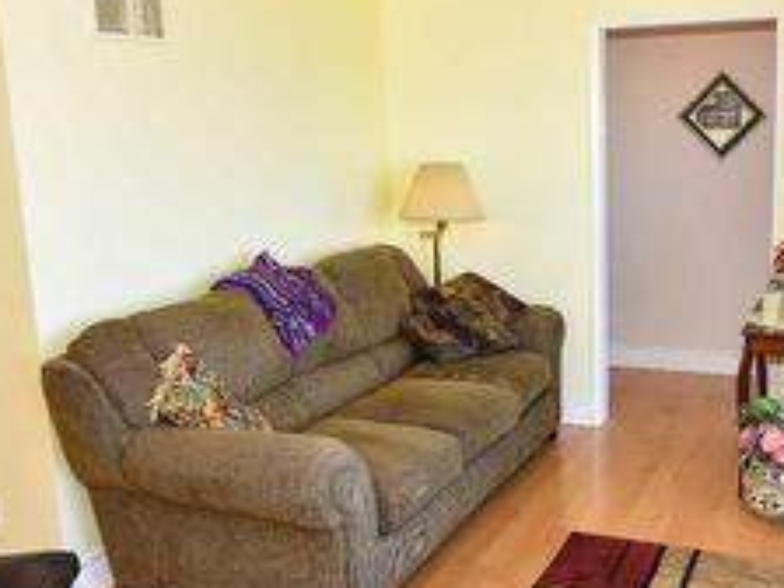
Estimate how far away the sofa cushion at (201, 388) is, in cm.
276.4
